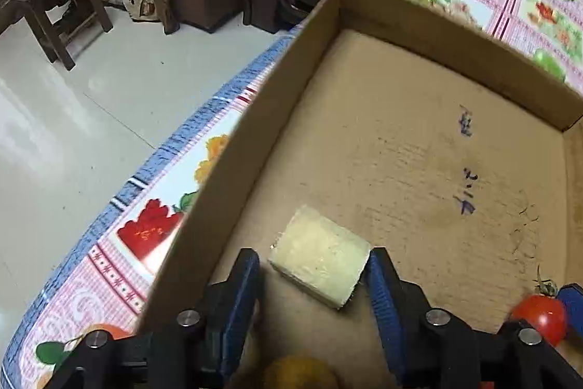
Query: If this shot were displayed mirrored, like a selfie preview, is the tomato near <542, 312> on the left or right of the pale fruit chunk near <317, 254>?
Result: Left
Query: Suppose the pale fruit chunk is rotated so it points at the tomato near <542, 312>. Does it then point right or left in the camera's view?
Result: Right
